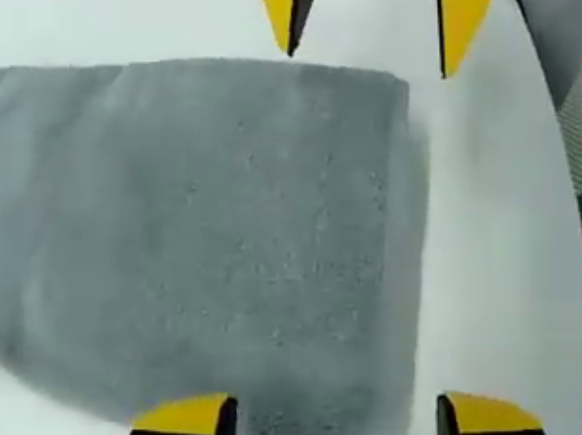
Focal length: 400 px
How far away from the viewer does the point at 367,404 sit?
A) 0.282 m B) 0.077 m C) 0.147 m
C
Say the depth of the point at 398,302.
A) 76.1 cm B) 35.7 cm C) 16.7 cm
C
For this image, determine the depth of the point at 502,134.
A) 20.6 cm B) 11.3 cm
A
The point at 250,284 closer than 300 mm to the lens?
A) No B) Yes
B
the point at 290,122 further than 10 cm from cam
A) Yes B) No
A
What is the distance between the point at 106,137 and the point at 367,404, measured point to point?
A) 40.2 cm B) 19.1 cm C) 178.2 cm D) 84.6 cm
B
